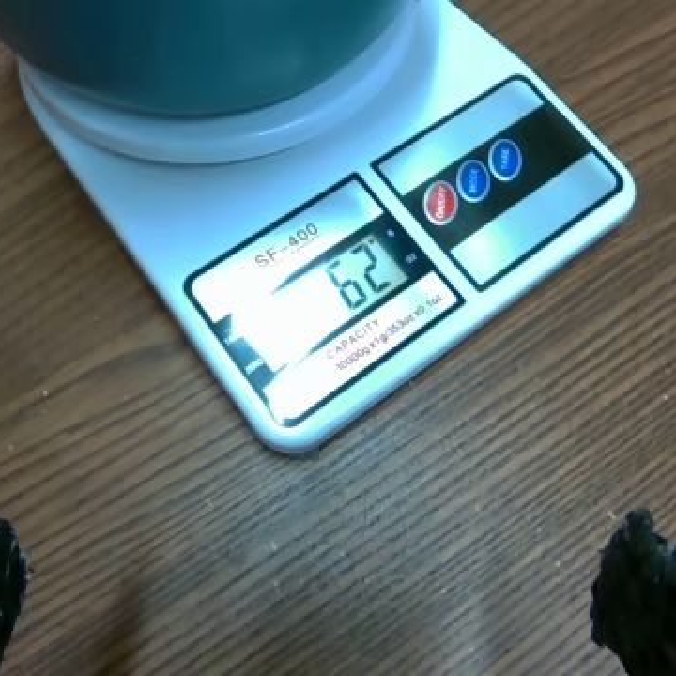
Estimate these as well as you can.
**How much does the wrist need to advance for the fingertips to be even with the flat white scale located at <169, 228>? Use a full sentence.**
Ignoring sideways offset, the flat white scale located at <169, 228> is ahead of the fingertips along the approach axis by 11.8 cm.

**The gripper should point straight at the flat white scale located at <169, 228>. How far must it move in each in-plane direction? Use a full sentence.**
Getting the TCP in line with the flat white scale located at <169, 228> takes 4.8 cm left and 1.9 cm up.

